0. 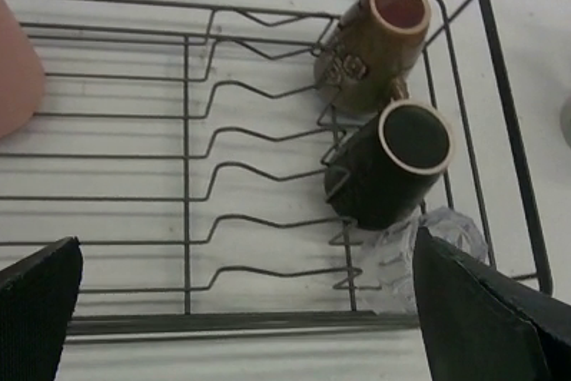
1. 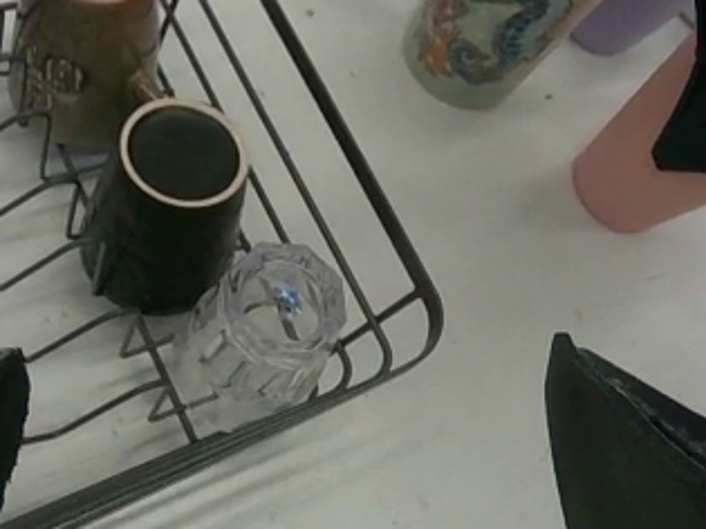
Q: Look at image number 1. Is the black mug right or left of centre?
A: Left.
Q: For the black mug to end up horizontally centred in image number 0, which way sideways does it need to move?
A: Left.
